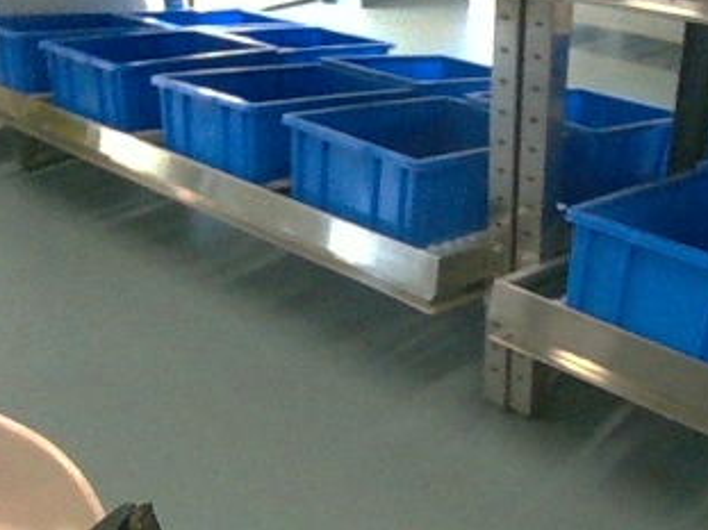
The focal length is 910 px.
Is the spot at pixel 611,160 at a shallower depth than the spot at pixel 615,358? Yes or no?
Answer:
No.
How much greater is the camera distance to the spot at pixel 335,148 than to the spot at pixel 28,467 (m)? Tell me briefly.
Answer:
Around 1.35 m deeper.
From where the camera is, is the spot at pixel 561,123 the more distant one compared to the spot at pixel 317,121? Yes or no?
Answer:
No.
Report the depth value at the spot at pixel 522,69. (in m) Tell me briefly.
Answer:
It's roughly 1.38 m from the lens.
